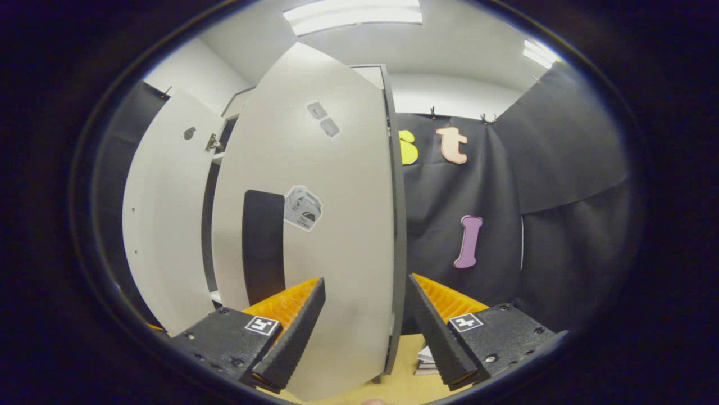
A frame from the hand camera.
[request] Pick the farther one: the surface at (358,206) or the surface at (420,95).
[reply] surface at (420,95)
[request] camera to the surface at (464,134) distance pls
Measure in inches. No need to be exact. Leave out the unit.
[reply] 33
[request] How far do you reckon the surface at (432,174) is from the surface at (358,206)? Measure in inches. No need to be exact. Leave out the unit.
[reply] 26
[request] Which sits closer to the camera, the surface at (432,174) or the surface at (374,238), in this frame?
[reply] surface at (374,238)
[request] Looking at this photo, what's the depth of the surface at (436,301)? Measure in inches. No need to be exact. Leave out the unit.
[reply] 4
[request] Check whether the distance from the camera to the surface at (458,215) exceeds 52 inches. (yes/no)
[reply] No
